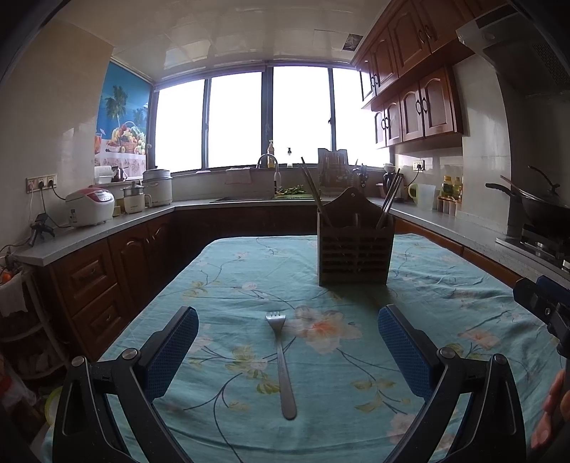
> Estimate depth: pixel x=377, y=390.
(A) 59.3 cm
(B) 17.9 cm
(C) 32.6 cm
(B) 17.9 cm
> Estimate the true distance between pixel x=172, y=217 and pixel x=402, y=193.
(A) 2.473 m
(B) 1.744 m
(B) 1.744 m
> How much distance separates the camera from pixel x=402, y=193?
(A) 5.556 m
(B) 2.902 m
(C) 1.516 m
(C) 1.516 m
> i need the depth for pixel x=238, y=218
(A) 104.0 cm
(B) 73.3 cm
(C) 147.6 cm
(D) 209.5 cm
(C) 147.6 cm
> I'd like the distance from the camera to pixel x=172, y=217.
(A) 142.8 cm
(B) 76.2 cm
(A) 142.8 cm
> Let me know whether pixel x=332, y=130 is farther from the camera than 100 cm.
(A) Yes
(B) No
(A) Yes
